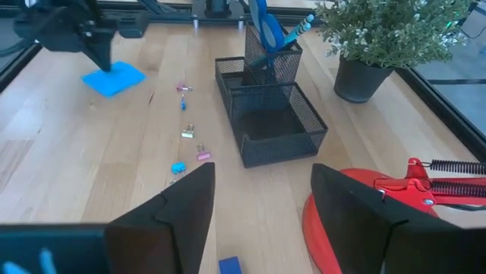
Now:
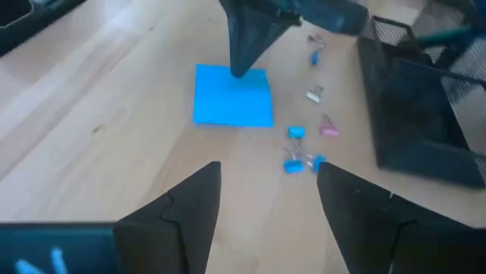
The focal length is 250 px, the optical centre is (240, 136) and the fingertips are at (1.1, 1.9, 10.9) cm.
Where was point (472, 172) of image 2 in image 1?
[309, 146]
